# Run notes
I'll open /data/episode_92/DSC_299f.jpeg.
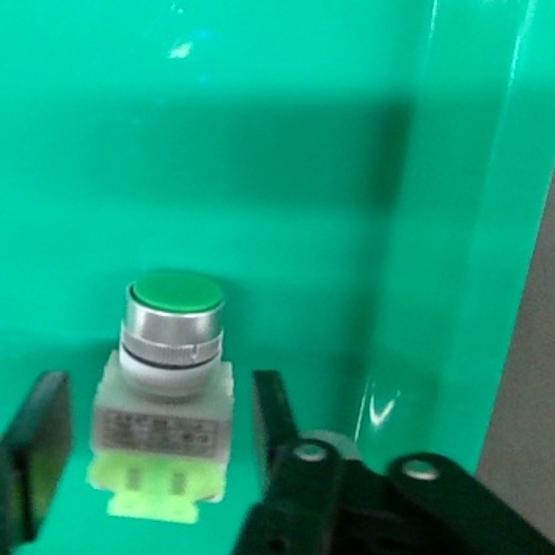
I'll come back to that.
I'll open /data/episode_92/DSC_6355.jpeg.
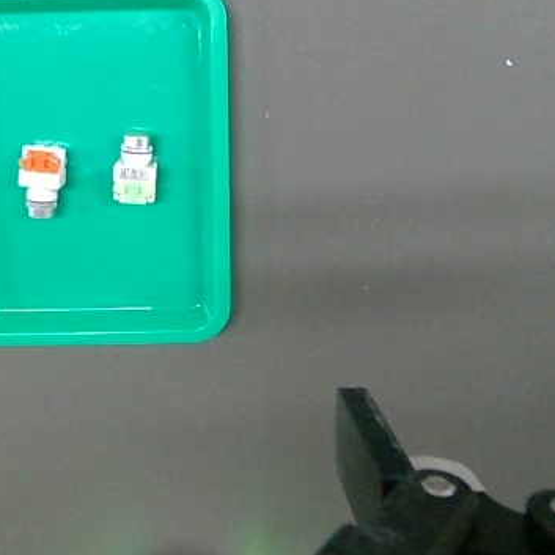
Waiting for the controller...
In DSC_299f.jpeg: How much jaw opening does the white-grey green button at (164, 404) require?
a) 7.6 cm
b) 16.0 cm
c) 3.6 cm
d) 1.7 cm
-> c)
